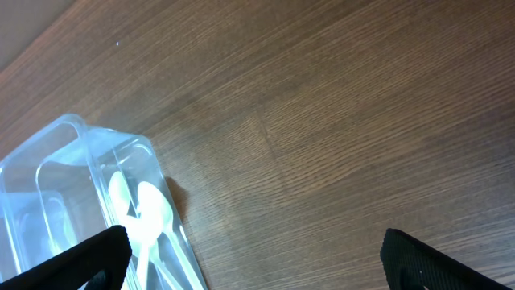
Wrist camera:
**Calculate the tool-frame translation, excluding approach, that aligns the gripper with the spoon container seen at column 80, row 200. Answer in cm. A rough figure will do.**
24 cm to the left, 15 cm down

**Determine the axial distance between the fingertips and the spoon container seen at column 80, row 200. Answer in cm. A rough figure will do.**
22 cm

